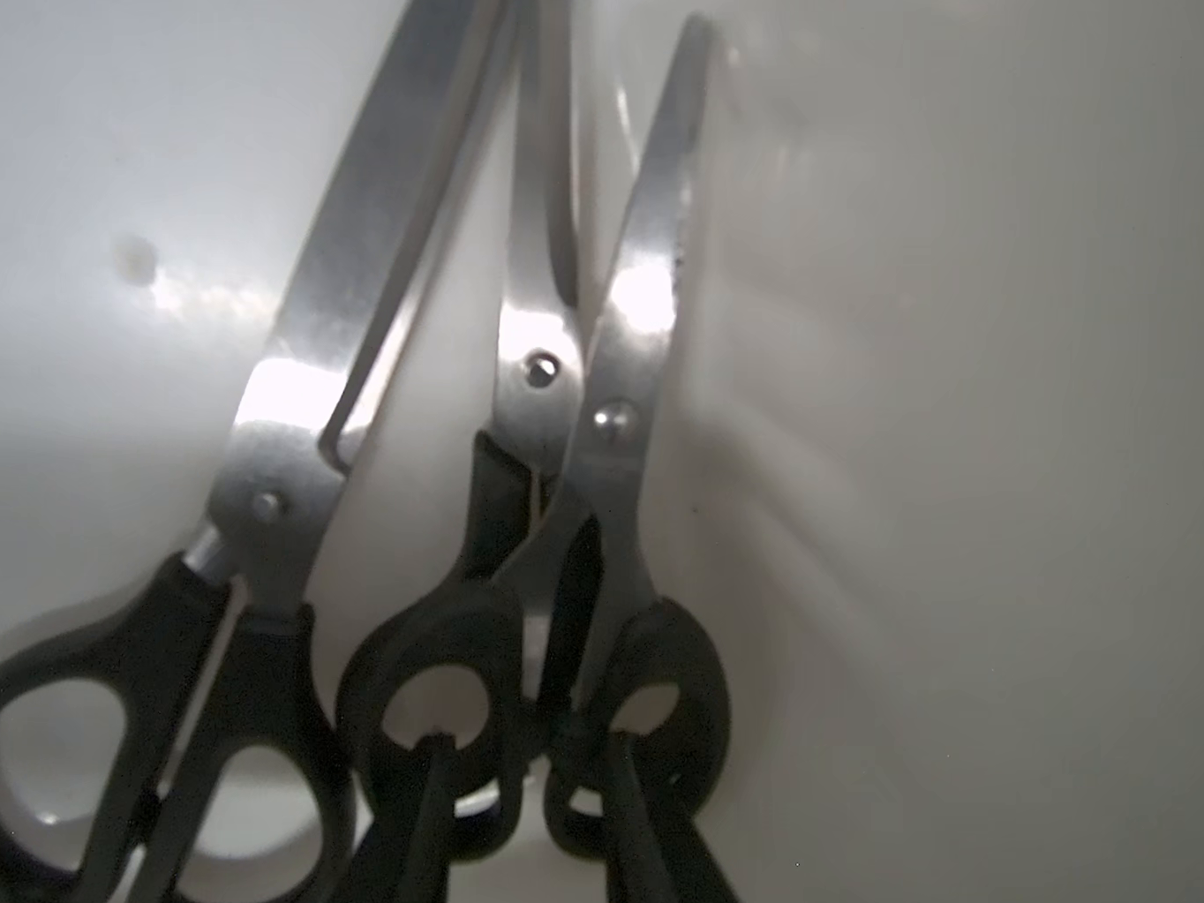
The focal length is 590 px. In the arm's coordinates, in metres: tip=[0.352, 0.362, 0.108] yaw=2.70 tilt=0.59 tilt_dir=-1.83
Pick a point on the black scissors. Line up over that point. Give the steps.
Black scissors: pixel (320, 374)
Spot straight below the gripper: (530, 766)
Offset right in the image ≈ -0.028 m
Offset up in the image ≈ 0.057 m
Image right, in the arm's axes = (cos(yaw), sin(yaw)) = (cos(2.70), sin(2.70)) = (-0.904, 0.427)
Image up, in the arm's axes = (-sin(yaw), cos(yaw)) = (-0.427, -0.904)
Move = offset right × image right + offset up × image up = -0.028 × (-0.904, 0.427) + 0.057 × (-0.427, -0.904) = (0.001, -0.063) m
New position = tip + move = (0.352, 0.362) + (0.001, -0.063) = (0.353, 0.299) m
Distance to move = √(0.001² + (-0.063)²) = 0.063 m
Lined up before the move (within 0.02 m)? 0.063 ≥ 0.02, so no
